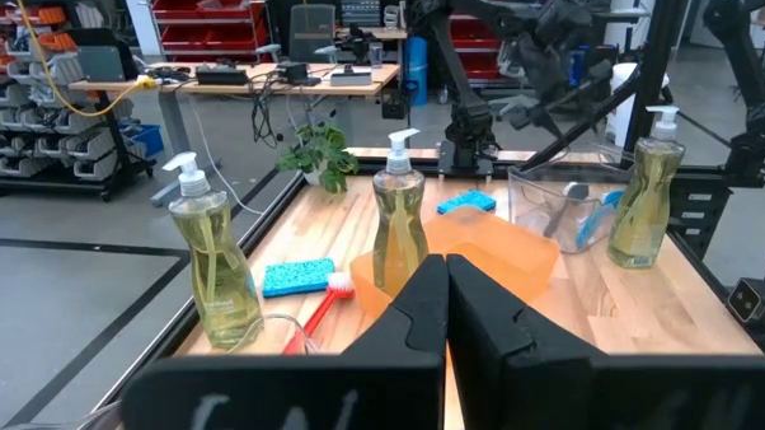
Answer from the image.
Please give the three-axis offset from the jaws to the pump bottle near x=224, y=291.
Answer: Left 0.231 meters, down 0.207 meters, forward 0.323 meters.
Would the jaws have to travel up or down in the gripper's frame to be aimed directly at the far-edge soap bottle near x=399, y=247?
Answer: Down.
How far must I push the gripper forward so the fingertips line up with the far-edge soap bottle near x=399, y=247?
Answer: 0.351 meters.
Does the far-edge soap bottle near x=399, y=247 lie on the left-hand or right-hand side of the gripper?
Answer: Left.
